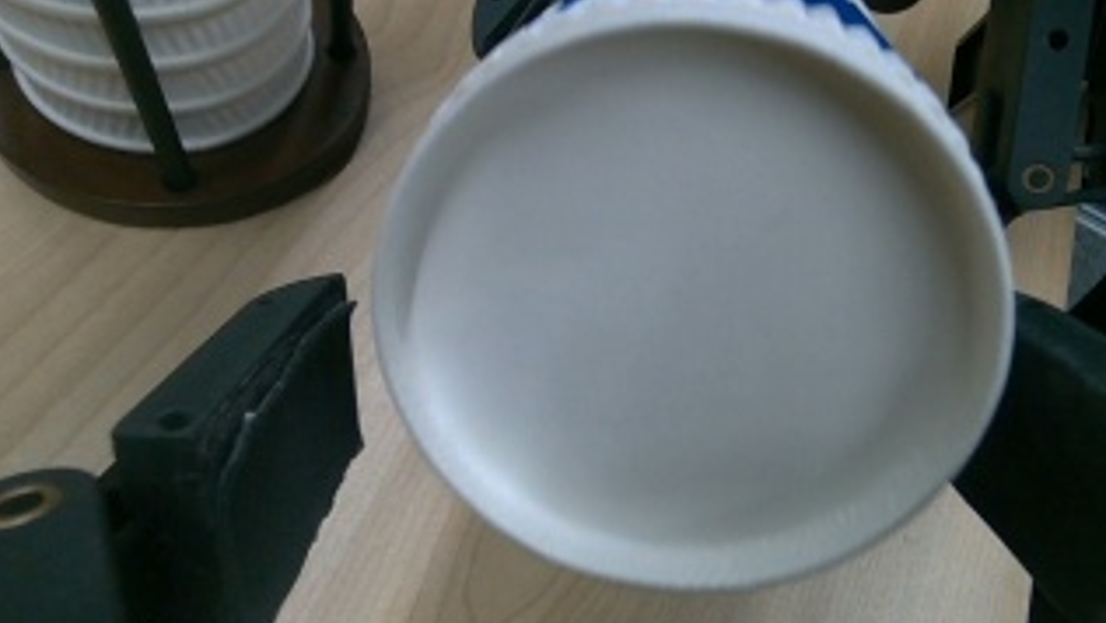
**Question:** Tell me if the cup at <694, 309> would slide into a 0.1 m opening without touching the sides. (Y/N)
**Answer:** Y

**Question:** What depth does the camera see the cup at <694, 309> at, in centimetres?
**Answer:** around 6.7 cm

